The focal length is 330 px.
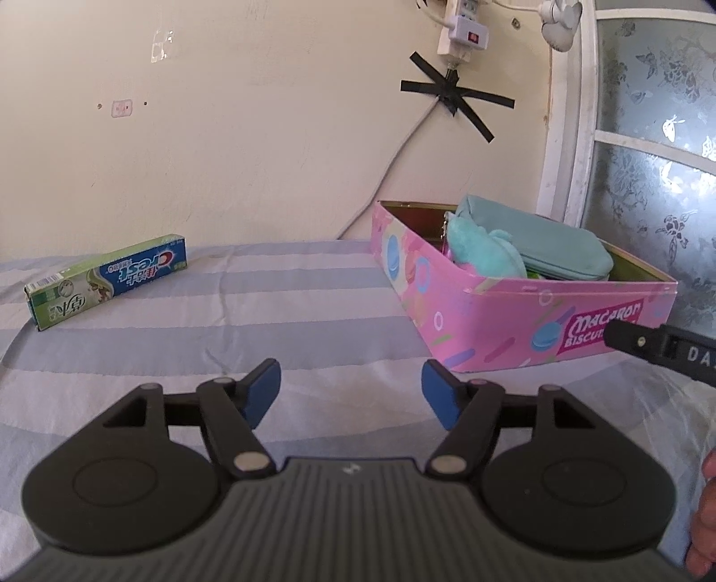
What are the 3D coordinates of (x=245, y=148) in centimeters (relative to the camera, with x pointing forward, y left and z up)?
(39.1, 14.0, 18.8)

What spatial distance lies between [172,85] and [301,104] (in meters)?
0.175

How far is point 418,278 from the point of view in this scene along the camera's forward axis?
26.5 centimetres

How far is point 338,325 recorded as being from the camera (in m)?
0.274

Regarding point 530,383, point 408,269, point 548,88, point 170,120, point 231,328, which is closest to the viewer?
point 530,383

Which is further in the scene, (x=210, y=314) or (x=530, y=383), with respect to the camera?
(x=210, y=314)

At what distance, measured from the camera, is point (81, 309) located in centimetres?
24.5

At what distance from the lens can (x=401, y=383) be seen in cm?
21.4

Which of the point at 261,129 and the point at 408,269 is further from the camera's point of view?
the point at 261,129

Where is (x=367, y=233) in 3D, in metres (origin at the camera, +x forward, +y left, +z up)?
(0.497, -0.021, 0.090)

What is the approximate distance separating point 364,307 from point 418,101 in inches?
13.02

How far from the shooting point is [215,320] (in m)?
0.266

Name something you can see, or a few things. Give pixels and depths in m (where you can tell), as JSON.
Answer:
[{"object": "teal plush toy", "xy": [483, 251], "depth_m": 0.209}, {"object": "teal pouch", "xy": [537, 246], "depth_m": 0.330}, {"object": "cable", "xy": [389, 167]}, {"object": "pink biscuit tin", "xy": [506, 314], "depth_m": 0.195}]

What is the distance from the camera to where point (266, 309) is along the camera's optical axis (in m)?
0.290

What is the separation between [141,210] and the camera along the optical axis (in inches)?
14.86

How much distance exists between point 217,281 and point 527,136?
56.7 cm

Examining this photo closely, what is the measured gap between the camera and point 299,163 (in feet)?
1.386

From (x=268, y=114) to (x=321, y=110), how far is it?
70mm
